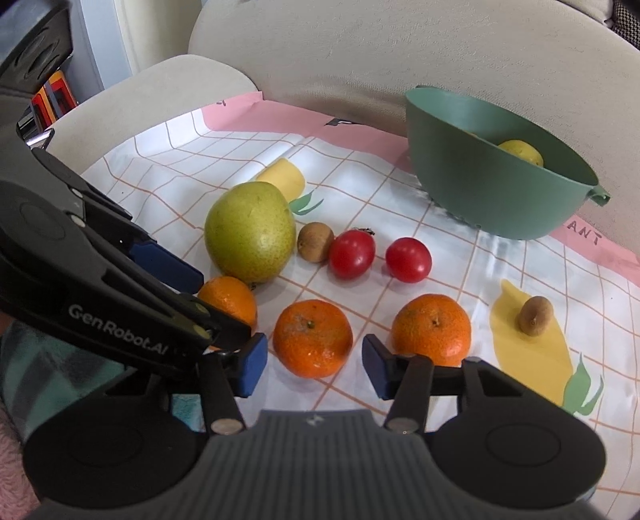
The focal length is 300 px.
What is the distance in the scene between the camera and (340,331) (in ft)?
0.450

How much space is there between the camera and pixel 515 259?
21.0 cm

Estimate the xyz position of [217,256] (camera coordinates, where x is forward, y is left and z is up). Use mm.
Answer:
(184, 64, 8)

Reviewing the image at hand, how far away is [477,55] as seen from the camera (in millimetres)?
261

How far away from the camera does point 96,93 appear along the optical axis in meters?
1.201

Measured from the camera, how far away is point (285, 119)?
376 millimetres

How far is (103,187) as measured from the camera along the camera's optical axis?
0.290 meters

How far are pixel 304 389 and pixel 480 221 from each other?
0.172m

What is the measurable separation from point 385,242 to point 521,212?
0.349ft

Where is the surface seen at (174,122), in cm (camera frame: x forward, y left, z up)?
(34.5, 20.0, 20.3)

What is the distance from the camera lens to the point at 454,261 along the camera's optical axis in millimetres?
208

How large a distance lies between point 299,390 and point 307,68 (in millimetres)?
442

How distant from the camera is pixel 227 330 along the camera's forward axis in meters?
0.142

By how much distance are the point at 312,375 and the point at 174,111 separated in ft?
1.377

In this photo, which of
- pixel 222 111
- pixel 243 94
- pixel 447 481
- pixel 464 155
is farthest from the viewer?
pixel 243 94

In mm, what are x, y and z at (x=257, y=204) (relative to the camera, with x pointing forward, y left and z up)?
(179, 37, 40)

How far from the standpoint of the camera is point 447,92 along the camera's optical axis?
0.263 metres

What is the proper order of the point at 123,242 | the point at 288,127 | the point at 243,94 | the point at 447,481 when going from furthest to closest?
the point at 243,94 > the point at 288,127 > the point at 123,242 > the point at 447,481

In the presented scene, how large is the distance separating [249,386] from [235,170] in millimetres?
244

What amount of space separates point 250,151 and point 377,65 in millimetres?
213

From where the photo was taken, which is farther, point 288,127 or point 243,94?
point 243,94

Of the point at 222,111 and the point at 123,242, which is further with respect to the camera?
the point at 222,111

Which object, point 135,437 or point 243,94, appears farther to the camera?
point 243,94
